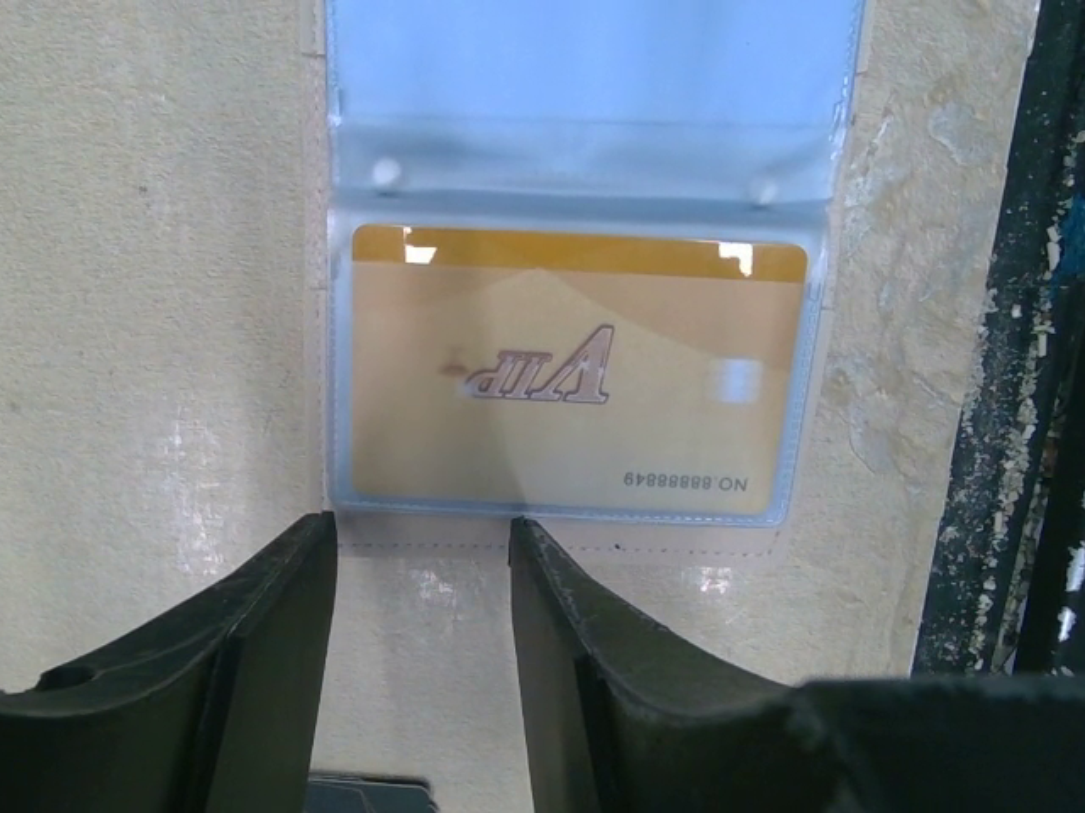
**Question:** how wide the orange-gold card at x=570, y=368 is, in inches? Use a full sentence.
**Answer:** From the image, the width of the orange-gold card at x=570, y=368 is estimated at 2.2 inches.

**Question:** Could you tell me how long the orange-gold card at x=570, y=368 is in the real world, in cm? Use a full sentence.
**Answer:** Based on the photo, the length of the orange-gold card at x=570, y=368 is estimated at 8.9 centimeters.

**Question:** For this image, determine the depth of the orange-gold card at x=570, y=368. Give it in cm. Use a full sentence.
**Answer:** In this image, the depth of the orange-gold card at x=570, y=368 is roughly 14.6 centimeters.

